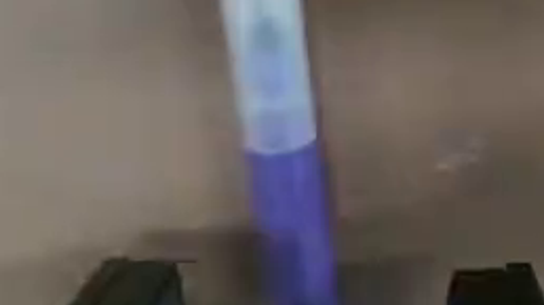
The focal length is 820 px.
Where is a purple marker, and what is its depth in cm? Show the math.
Position in the image: (298, 282)
Edge pixels: (262, 249), (331, 239)
Apparent size = √((331 − 262)² + (249 − 239)²) = 70 px
Physical size ≈ 1.5 cm
Distance = focal length × physical size ÷ apparent size = 820 × 1.5 ÷ 70 = 17.6 cm
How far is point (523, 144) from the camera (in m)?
0.18
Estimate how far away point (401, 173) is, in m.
0.18
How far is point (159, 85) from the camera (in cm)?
17.1
